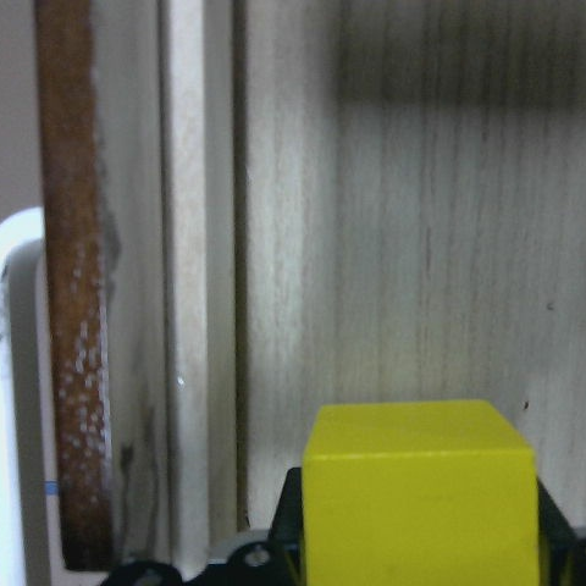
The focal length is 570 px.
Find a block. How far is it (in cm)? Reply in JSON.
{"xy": [420, 488], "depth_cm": 12.2}
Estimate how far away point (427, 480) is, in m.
0.122
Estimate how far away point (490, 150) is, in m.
0.162
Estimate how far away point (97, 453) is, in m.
0.095
